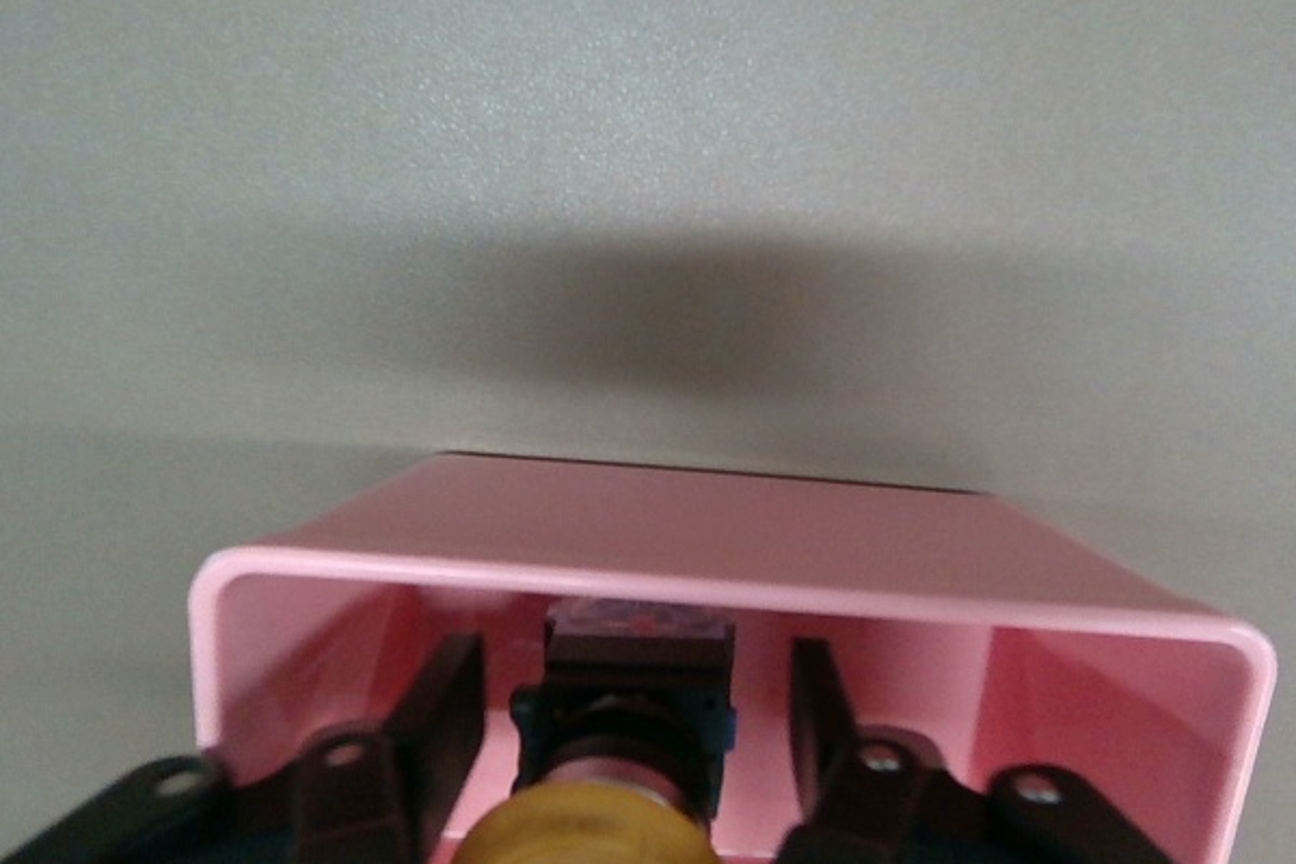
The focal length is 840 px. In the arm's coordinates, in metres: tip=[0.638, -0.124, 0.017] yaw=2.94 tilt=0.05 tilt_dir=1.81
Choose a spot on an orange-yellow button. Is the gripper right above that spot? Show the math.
Orange-yellow button: at (608, 837)
Where the gripper would land: (644, 635)
Gap right in the image: about -0.001 m
Gap up in the image: about 0.014 m, after correcting for the viewing angle (in raw pixels, the point is below the landing spot)
Image right, in the arm's axes = (cos(yaw), sin(yaw)) = (cos(2.94), sin(2.94)) = (-0.980, 0.200)
Image up, in the arm's axes = (-sin(yaw), cos(yaw)) = (-0.200, -0.980)
Move = gap right * image right + gap up * image up = -0.001 * (-0.980, 0.200) + 0.014 * (-0.200, -0.980) = (-0.002, -0.014) m
New position = tip + move = (0.638, -0.124) + (-0.002, -0.014) = (0.636, -0.138) m
Length of the move = sqrt((-0.002)^2 + (-0.014)^2) = 0.014 m
Lined up (within 0.02 m)? 0.014 < 0.02, so yes
